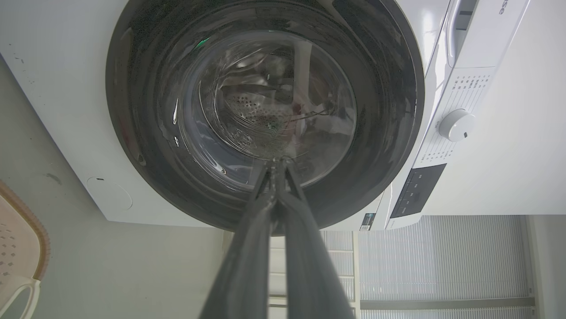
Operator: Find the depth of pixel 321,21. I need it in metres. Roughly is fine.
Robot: approximately 0.29 metres
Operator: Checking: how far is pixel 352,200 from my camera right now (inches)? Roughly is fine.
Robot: approximately 17 inches
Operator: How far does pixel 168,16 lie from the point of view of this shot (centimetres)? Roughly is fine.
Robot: approximately 29 centimetres
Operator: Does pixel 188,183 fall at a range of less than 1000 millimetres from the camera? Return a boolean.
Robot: true
